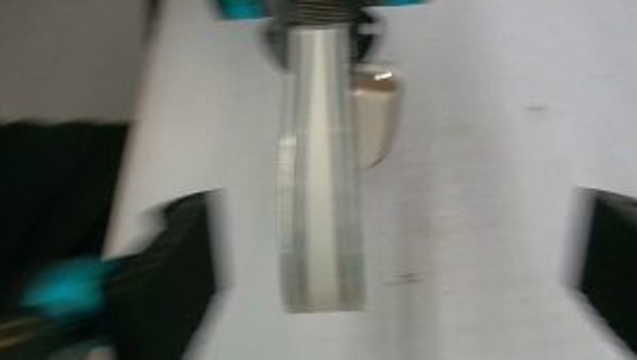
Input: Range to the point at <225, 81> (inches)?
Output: 12.6 inches
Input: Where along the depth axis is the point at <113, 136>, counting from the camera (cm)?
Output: 43.5 centimeters
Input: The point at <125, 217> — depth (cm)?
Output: 26.9 centimeters
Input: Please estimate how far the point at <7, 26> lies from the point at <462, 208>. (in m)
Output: 1.368 meters
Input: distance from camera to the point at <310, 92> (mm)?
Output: 119 millimeters
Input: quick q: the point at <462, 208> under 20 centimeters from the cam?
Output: no
